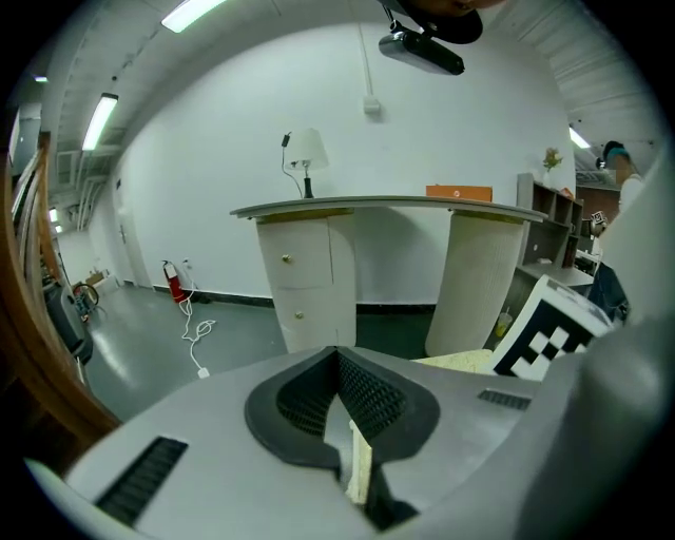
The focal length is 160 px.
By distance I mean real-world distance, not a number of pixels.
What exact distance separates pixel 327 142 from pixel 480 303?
3.503ft

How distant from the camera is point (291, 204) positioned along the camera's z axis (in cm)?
37.0

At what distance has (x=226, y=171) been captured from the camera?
892 millimetres

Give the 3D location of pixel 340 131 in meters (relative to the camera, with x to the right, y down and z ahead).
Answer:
(0.026, -0.783, 0.729)

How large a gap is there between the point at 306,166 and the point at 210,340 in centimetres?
125.7

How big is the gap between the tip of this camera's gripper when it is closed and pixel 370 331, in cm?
93.5

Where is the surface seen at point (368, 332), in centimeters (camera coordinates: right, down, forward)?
(20.6, 39.2, 94.7)

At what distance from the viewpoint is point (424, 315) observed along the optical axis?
40.51 inches

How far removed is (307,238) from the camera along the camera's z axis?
470 millimetres

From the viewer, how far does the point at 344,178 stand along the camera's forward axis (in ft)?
2.721

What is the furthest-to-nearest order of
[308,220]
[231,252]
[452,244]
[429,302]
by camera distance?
[231,252] → [429,302] → [452,244] → [308,220]

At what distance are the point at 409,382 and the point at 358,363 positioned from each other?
0.031 meters

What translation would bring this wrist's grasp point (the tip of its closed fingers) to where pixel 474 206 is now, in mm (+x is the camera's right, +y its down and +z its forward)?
(358, -223, 216)

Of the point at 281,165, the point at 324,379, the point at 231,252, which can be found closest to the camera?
the point at 324,379

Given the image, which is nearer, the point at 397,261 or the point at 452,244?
the point at 452,244

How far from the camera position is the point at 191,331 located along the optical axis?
3.098 ft

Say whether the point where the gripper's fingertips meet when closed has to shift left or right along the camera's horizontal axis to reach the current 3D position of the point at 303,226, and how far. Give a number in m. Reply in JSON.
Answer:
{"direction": "left", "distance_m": 0.103}

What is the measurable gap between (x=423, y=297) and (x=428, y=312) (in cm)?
13.4

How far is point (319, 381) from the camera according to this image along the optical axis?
86 millimetres

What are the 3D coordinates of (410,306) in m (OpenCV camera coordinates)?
(0.525, 0.254, 1.039)

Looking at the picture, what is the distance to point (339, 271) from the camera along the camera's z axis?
0.558 m

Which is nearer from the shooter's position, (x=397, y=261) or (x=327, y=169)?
(x=327, y=169)

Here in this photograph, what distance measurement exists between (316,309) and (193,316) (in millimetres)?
1342

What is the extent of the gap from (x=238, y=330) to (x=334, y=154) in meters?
1.310

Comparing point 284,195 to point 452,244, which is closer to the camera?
point 452,244

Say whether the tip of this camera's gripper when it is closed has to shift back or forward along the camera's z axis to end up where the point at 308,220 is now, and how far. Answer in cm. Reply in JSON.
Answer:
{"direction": "forward", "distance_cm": 34.2}

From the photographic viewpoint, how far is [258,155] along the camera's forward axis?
0.832 m
